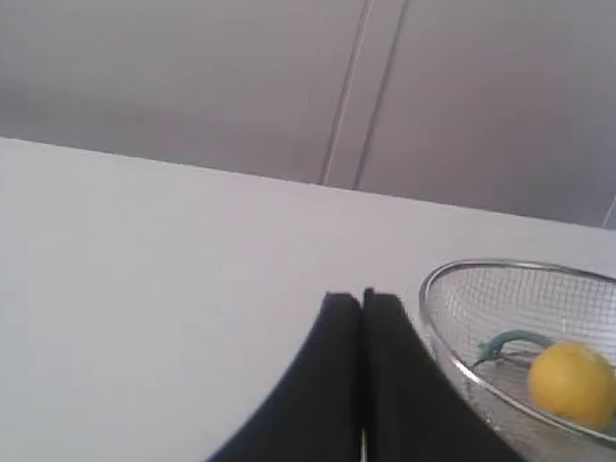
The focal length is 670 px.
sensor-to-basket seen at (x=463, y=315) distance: 51.3 cm.
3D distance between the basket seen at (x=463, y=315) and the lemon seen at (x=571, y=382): 10.5 cm.
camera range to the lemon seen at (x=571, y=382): 42.4 cm.
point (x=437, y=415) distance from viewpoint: 8.0 cm.
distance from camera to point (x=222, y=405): 41.5 cm.
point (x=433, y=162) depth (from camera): 113.2 cm.
